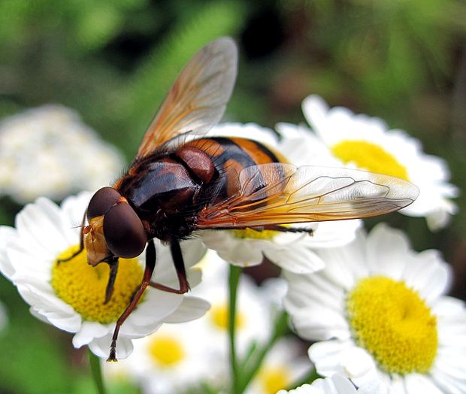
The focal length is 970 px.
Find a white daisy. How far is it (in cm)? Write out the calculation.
Pixel: (384, 156)
Edge pixels: (303, 102), (456, 209)
Span in pixels = sqrt((456 - 303)^2 + (209 - 102)^2) = 187 px
Real span ≈ 1.7 cm
Distance from the camera = focal length * real span / span in pixels = 970 * 1.7 / 187 = 8.8 cm
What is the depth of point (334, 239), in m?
0.074
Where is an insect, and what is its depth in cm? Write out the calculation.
Pixel: (216, 182)
Edge pixels: (89, 202), (414, 186)
Span in pixels = sqrt((414 - 89)^2 + (202 - 186)^2) = 325 px
Real span ≈ 2.4 cm
Distance from the camera = focal length * real span / span in pixels = 970 * 2.4 / 325 = 7.2 cm
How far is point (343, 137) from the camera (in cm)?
8.8
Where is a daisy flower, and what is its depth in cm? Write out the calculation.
Pixel: (382, 316)
Edge pixels: (285, 272), (464, 362)
Span in pixels = sqrt((464 - 285)^2 + (362 - 272)^2) = 200 px
Real span ≈ 1.6 cm
Distance from the camera = focal length * real span / span in pixels = 970 * 1.6 / 200 = 7.8 cm
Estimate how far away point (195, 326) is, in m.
0.109
